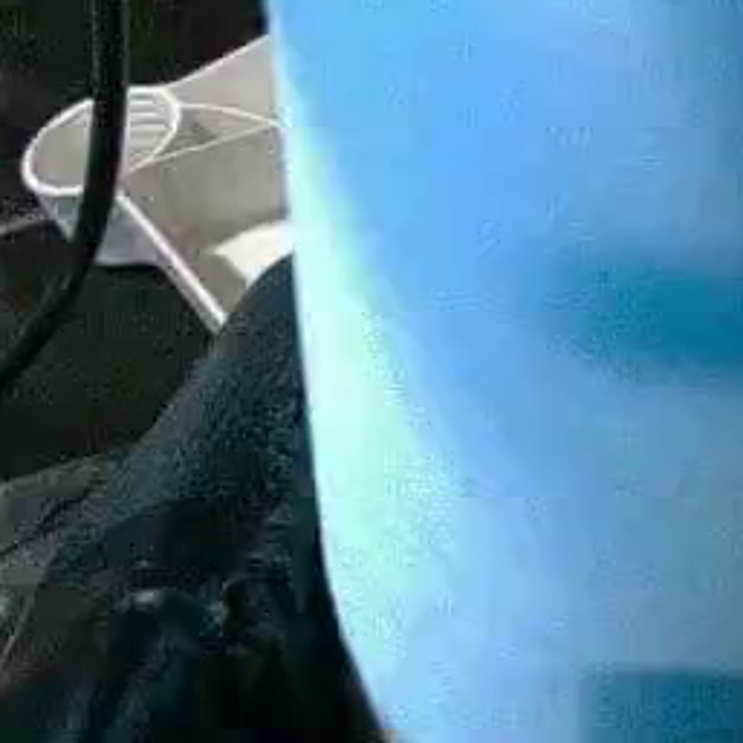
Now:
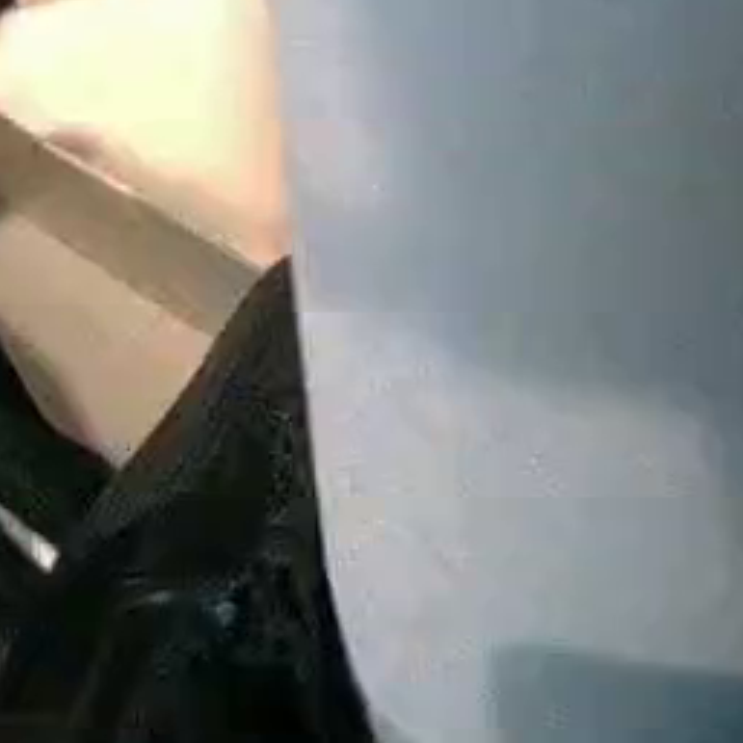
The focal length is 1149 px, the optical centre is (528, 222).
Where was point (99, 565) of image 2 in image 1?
on the gripper
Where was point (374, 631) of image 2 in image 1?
on the gripper
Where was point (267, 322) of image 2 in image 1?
on the gripper
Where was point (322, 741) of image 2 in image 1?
on the gripper
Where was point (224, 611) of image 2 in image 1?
on the gripper
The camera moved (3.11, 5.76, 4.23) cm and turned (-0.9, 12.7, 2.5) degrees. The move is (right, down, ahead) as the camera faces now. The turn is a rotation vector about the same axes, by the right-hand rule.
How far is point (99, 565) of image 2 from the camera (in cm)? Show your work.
Same point in image 1: it moves with the camera, so can't triangulate
Depth ≈ 6.8 cm
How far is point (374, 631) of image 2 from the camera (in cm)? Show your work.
Same point in image 1: it moves with the camera, so can't triangulate
Depth ≈ 7.0 cm
